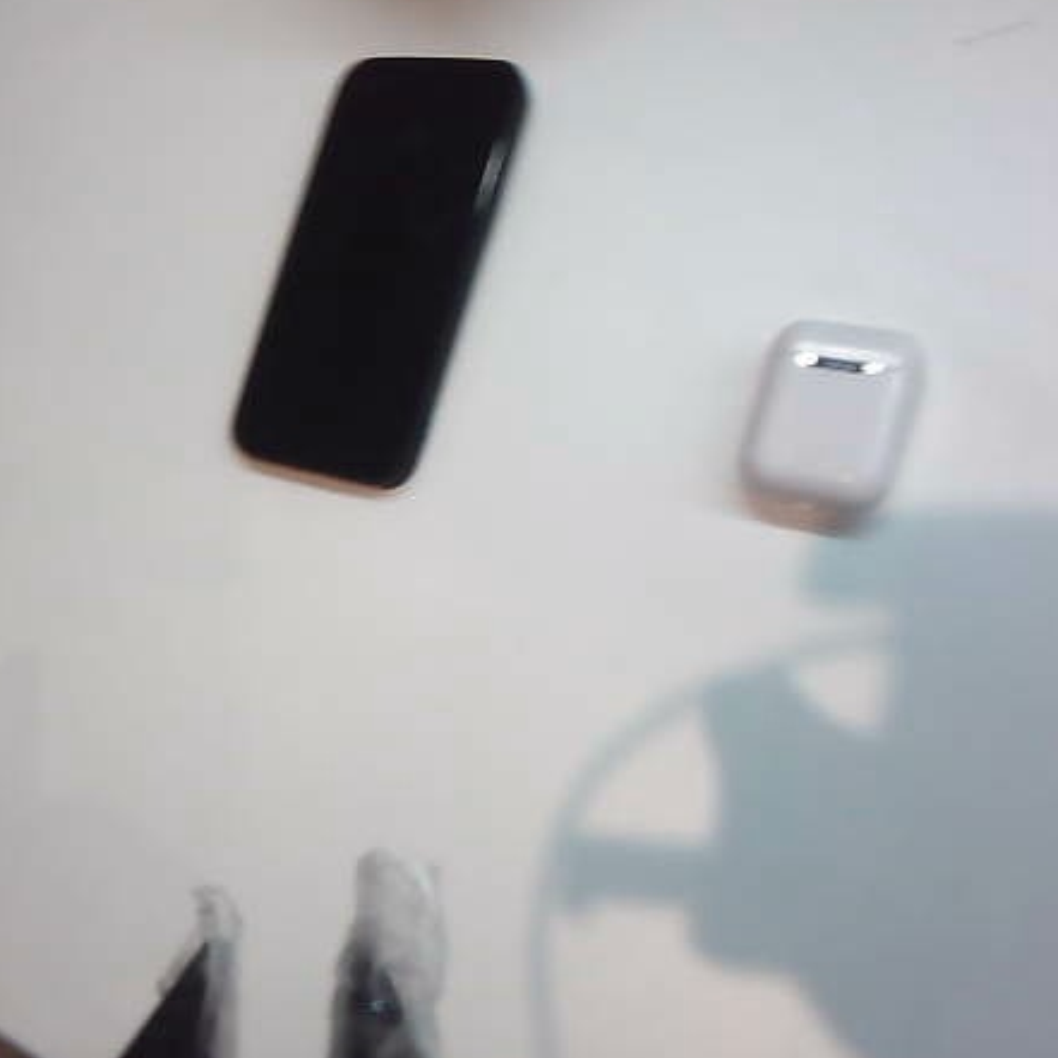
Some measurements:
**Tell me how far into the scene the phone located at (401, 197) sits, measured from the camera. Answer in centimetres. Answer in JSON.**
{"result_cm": 41}

